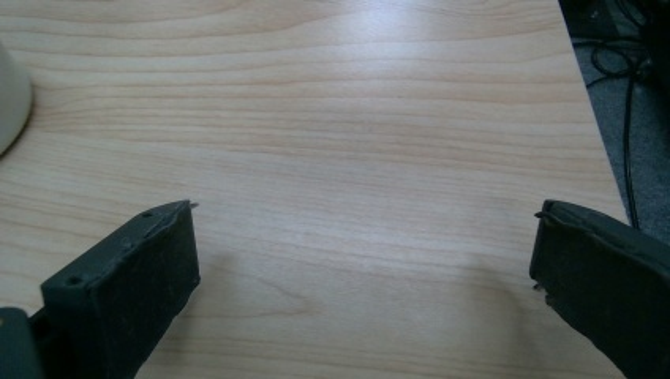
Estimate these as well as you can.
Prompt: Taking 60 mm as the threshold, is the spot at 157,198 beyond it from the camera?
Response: Yes

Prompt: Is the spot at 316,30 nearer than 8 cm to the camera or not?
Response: No

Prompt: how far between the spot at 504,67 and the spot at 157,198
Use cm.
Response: 14.2 cm

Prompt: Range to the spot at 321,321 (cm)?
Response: 9.5 cm

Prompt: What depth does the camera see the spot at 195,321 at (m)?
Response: 0.094 m

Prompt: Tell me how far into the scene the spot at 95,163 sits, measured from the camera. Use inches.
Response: 4.5 in

